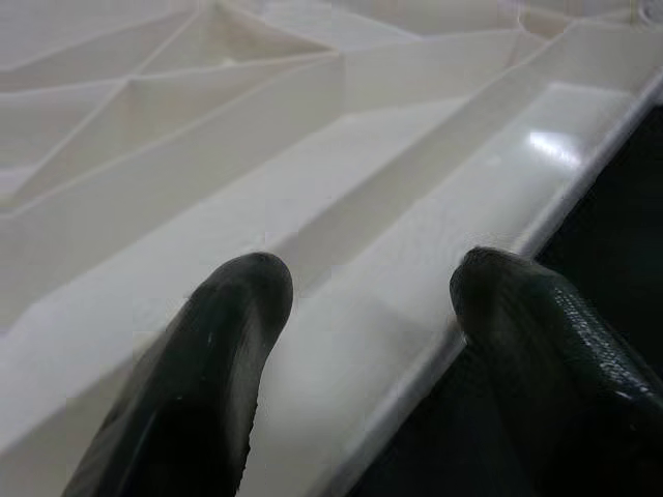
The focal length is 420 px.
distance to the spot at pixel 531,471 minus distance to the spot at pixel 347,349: -5.7 centimeters.
